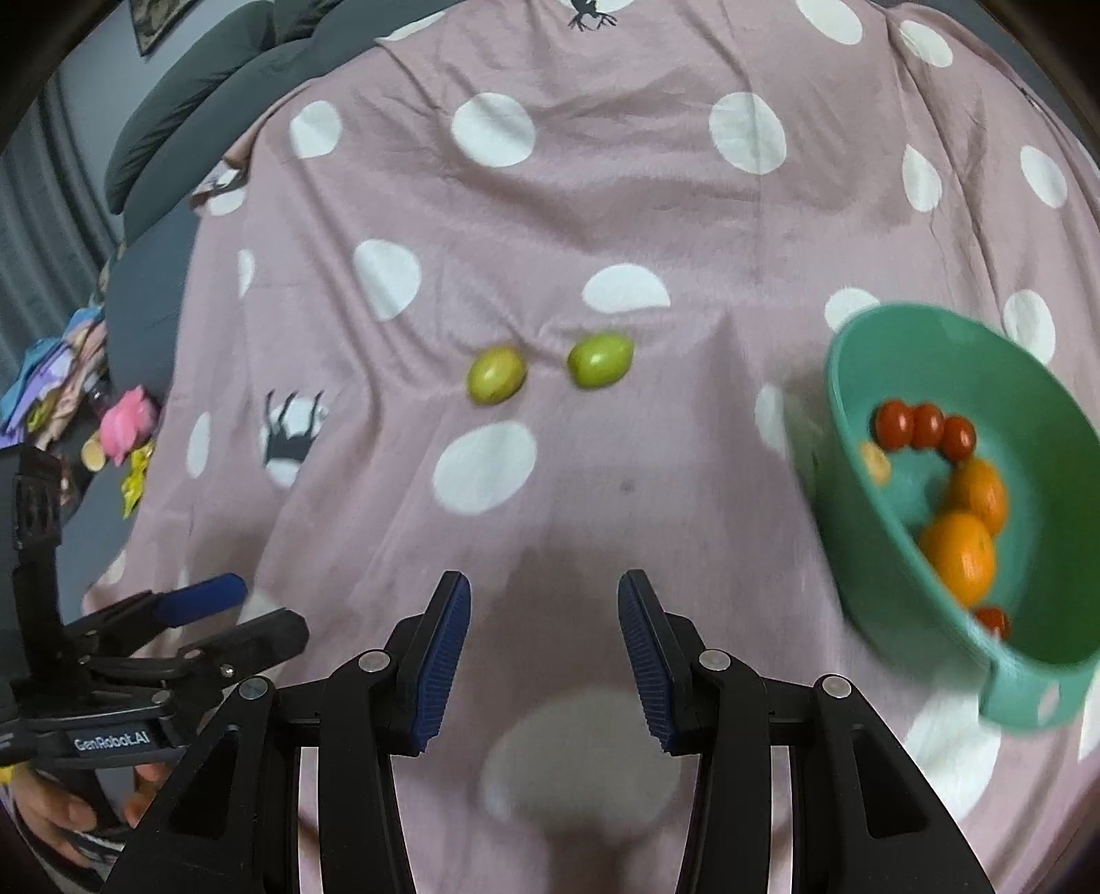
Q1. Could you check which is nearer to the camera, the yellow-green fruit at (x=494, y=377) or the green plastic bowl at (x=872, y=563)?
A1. the green plastic bowl

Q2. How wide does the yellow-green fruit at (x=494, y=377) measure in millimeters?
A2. 45 mm

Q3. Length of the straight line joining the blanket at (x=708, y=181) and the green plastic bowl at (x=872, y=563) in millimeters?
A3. 295 mm

